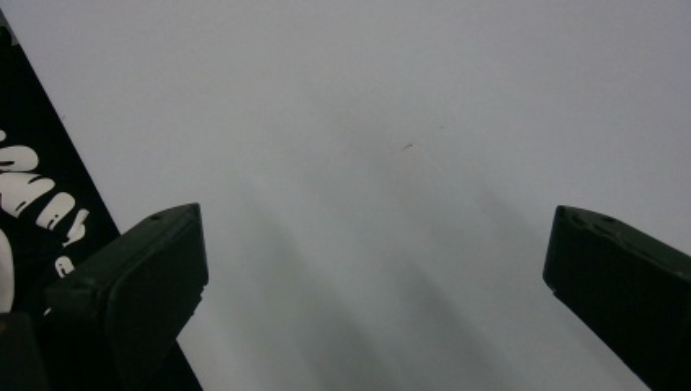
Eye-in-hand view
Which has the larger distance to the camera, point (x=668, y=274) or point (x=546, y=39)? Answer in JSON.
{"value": "point (x=546, y=39)"}

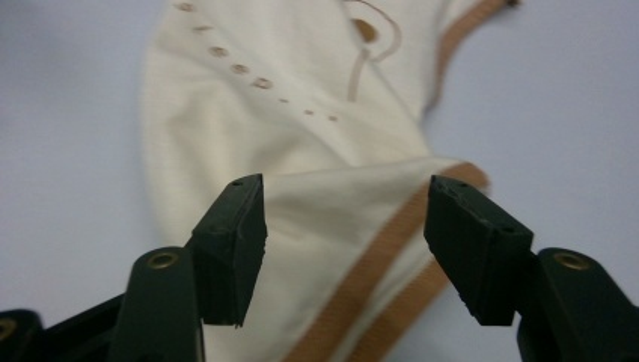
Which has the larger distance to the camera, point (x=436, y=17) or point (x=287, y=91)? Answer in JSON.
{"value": "point (x=436, y=17)"}

